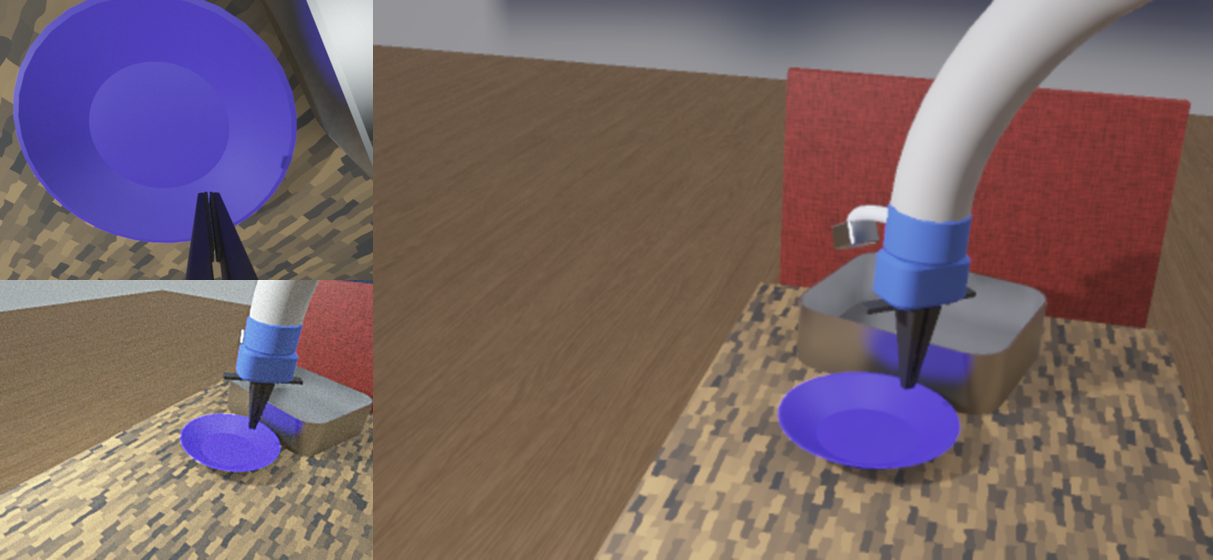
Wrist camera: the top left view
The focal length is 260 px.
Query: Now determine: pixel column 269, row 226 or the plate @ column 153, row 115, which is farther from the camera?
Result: Pixel column 269, row 226
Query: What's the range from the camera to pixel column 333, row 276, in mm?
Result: Approximately 252 millimeters
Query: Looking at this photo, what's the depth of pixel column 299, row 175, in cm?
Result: Approximately 19.7 centimeters
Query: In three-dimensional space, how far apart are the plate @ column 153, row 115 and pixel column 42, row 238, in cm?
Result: Approximately 17.1 centimeters
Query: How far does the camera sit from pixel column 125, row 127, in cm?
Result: Approximately 17.7 centimeters
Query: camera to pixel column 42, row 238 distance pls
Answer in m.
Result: Approximately 0.240 meters
